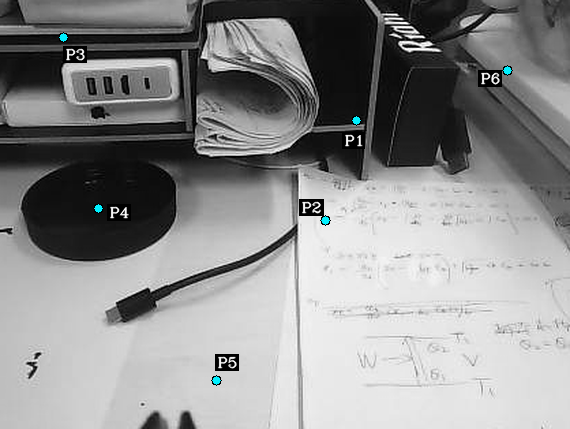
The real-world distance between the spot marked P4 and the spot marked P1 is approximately 19cm.
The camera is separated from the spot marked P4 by 40cm.
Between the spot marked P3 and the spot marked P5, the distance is 24cm.
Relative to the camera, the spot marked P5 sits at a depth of 30cm.
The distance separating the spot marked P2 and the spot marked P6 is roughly 23cm.
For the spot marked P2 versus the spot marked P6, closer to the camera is the spot marked P2.
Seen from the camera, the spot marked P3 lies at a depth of 38cm.
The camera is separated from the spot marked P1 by 44cm.
